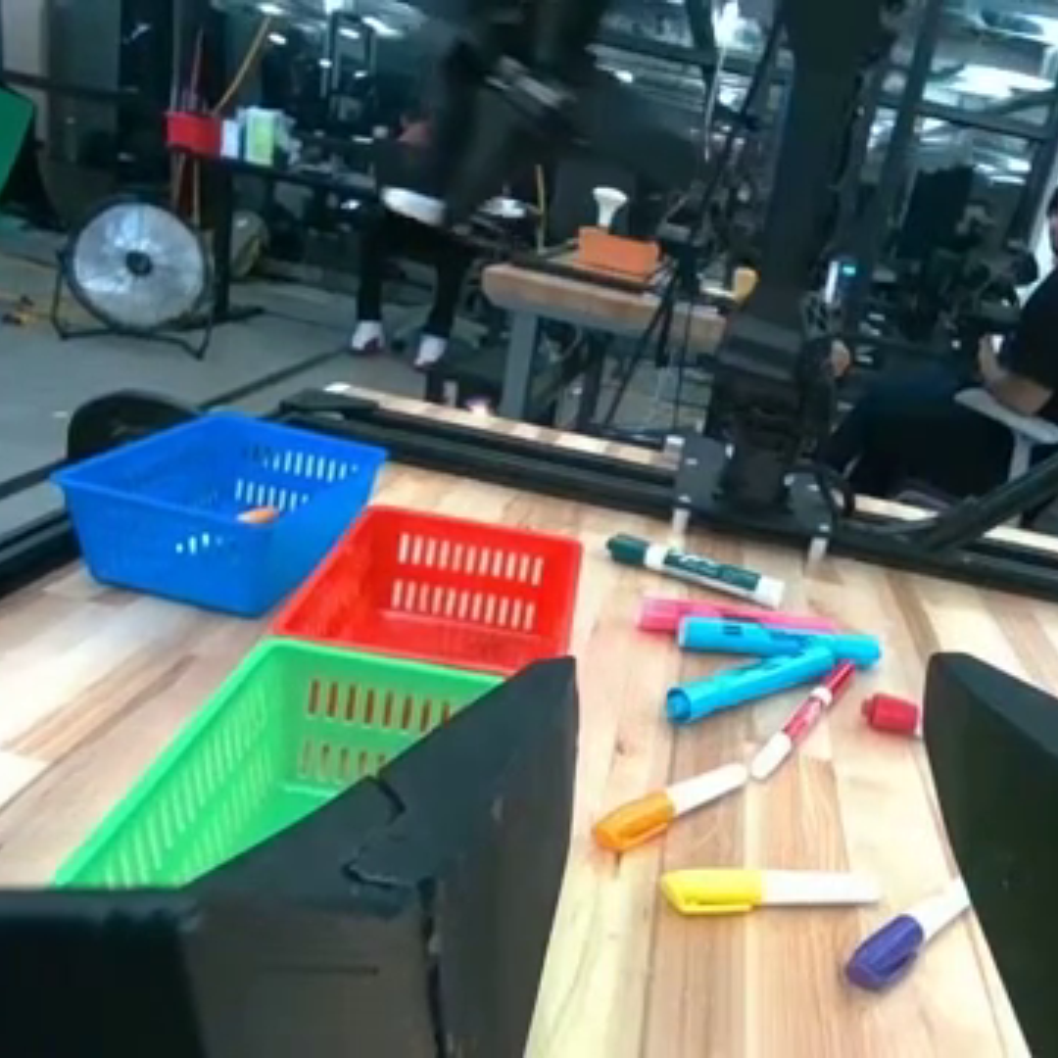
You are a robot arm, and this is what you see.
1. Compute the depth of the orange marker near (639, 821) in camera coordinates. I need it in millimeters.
about 378 mm
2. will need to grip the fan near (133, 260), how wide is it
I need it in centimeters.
about 53 cm
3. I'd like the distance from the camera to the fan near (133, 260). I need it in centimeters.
about 351 cm
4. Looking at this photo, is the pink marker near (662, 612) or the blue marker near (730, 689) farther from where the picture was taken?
the pink marker
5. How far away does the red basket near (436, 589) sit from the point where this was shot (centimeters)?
about 51 cm
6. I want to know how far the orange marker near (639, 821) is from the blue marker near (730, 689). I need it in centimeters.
about 12 cm
